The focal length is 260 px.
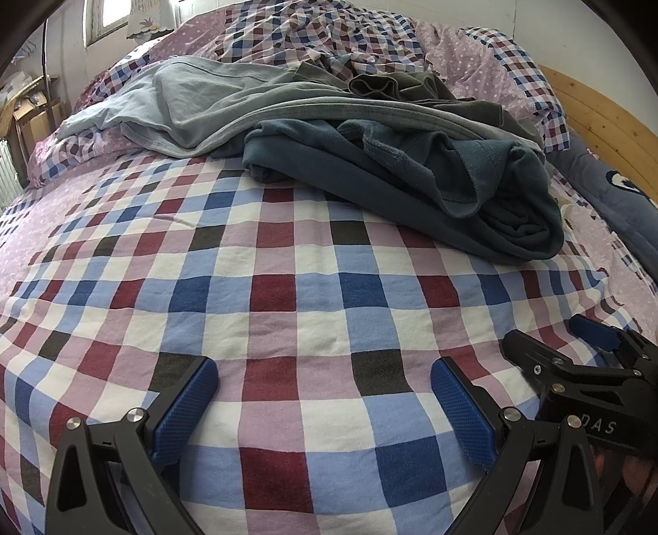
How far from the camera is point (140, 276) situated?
0.448 ft

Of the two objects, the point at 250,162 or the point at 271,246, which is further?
the point at 250,162

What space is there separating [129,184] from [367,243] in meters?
0.291

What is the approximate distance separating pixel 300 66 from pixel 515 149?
376 mm

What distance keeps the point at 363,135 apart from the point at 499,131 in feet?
0.425

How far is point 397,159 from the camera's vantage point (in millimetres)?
154

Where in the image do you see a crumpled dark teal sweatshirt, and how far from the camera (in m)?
[432, 181], 0.151 m

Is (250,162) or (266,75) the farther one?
(266,75)

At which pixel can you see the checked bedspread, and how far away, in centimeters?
(285, 289), 13.7 centimeters

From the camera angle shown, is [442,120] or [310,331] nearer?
[310,331]

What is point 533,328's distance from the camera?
0.447 feet

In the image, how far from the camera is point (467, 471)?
6.1cm

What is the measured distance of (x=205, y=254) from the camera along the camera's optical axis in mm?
152

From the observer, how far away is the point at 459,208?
15.9 cm

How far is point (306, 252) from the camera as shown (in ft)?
0.516

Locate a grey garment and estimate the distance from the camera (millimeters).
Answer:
[227,101], 291 millimeters

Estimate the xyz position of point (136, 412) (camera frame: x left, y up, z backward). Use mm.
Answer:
(66, -48, -59)

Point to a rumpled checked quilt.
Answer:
(310,33)

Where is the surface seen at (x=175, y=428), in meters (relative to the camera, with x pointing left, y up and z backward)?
(0.051, -0.052, -0.061)

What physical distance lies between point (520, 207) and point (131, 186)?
15.44 inches

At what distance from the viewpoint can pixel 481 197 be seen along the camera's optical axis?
0.149 meters
